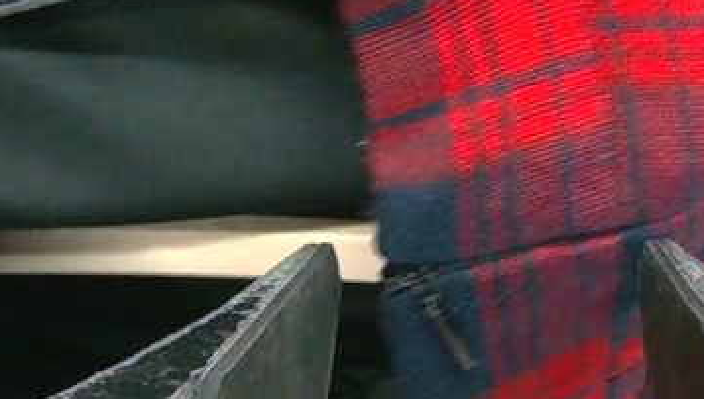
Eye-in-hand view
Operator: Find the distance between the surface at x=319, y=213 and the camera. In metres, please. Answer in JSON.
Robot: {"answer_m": 0.174}
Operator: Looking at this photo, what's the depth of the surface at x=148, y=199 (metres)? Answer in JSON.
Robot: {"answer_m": 0.174}
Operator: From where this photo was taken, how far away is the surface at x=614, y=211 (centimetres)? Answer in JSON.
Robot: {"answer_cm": 12.9}
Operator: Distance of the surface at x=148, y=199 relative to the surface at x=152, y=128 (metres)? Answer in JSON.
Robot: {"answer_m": 0.015}
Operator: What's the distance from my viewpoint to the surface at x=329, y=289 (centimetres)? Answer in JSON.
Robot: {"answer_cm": 14.2}
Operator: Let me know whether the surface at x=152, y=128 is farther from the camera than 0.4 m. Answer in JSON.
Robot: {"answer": false}
